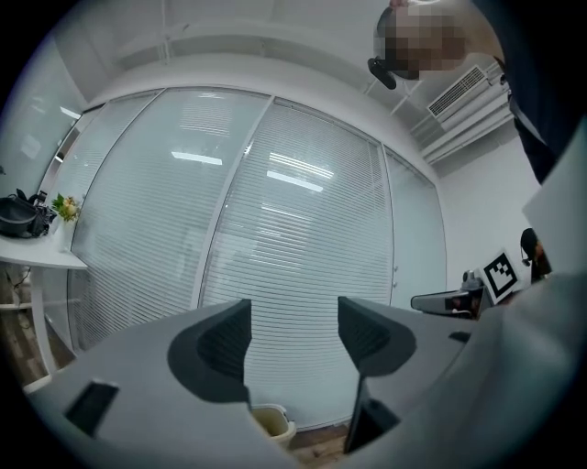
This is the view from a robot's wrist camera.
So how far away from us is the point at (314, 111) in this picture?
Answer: I'd say 0.721 metres.
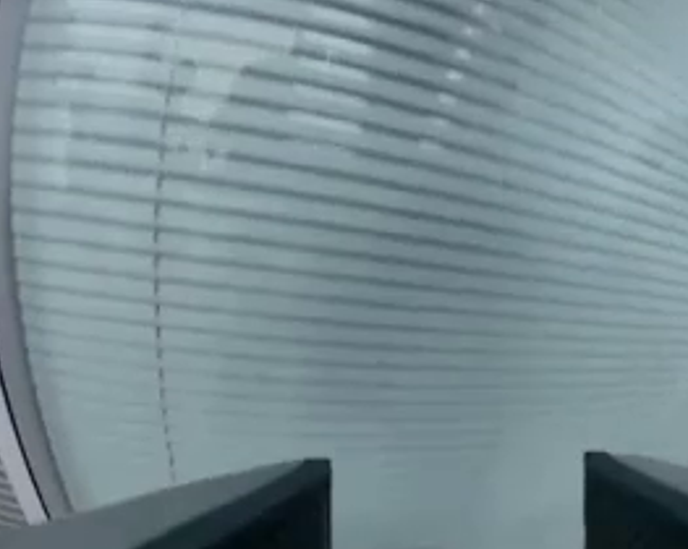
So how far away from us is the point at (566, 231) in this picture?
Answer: I'd say 0.320 metres.
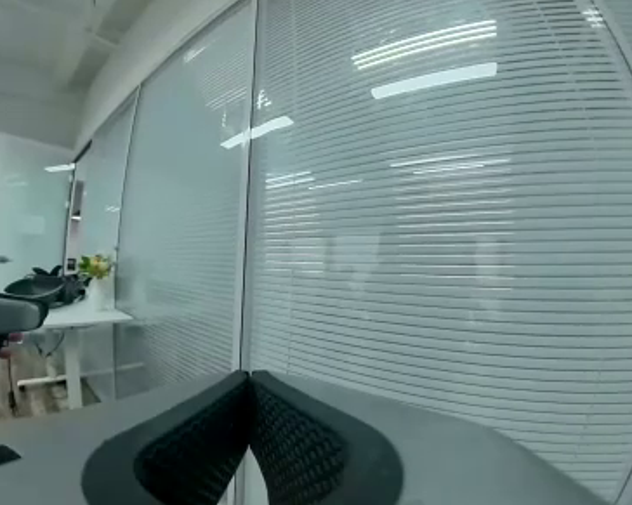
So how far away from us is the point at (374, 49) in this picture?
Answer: I'd say 0.500 metres.
